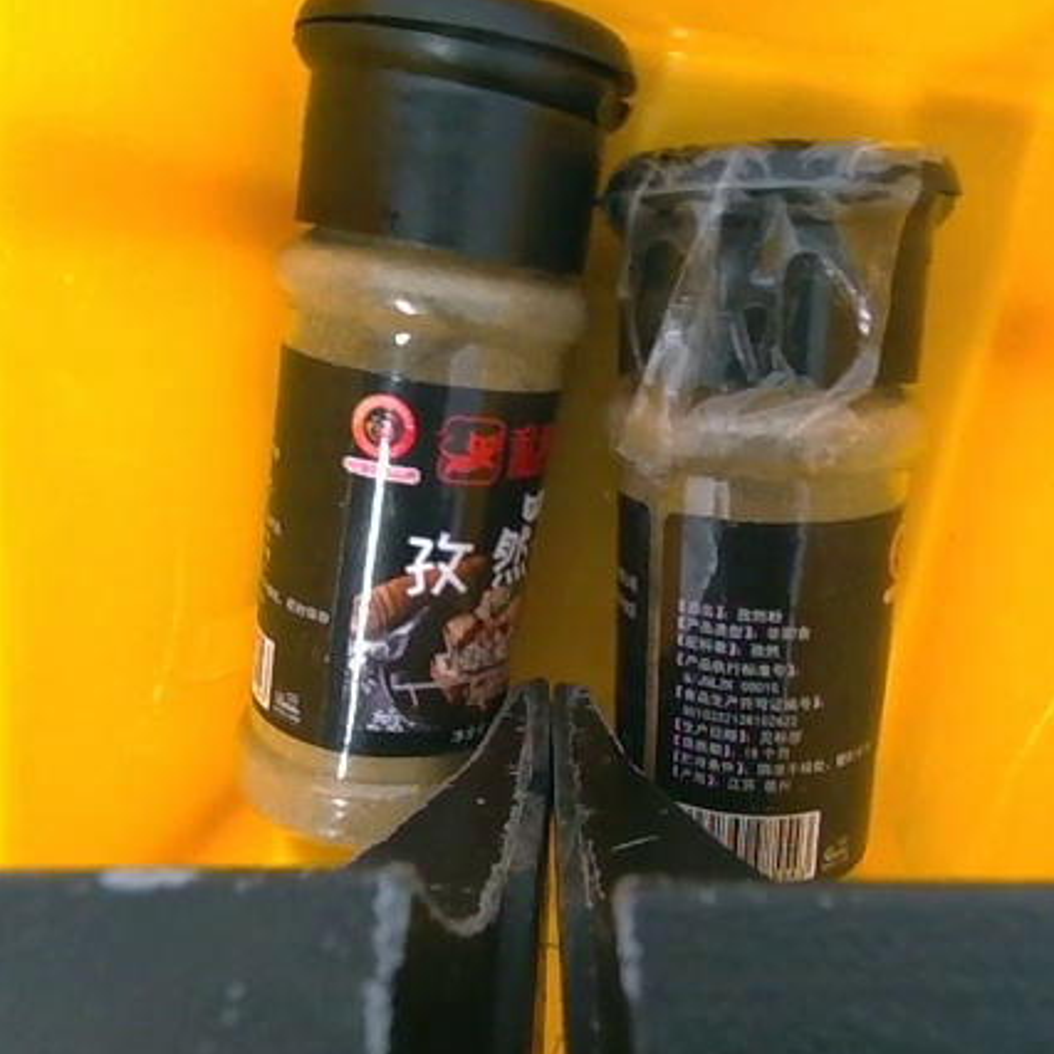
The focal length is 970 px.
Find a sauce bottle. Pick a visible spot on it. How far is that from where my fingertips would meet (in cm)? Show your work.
Where the fingertips would meet: pixel (552, 702), depth ≈ 14.9 cm
Sauce bottle: pixel (463, 110), depth ≈ 12.1 cm
Forward = object depth - fingertip depth = 12.1 - 14.9 = -2.8 cm
Right of the fingertips ≈ -1.1 cm
Down from the fingertips ≈ -7.8 cm
Total distance = √(forward² + right² + down²) = √((-2.8)² + (-1.1)² + (-7.8)²) = 8.4 cm
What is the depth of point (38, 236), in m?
0.12
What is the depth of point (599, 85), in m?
0.13
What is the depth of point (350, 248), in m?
0.13
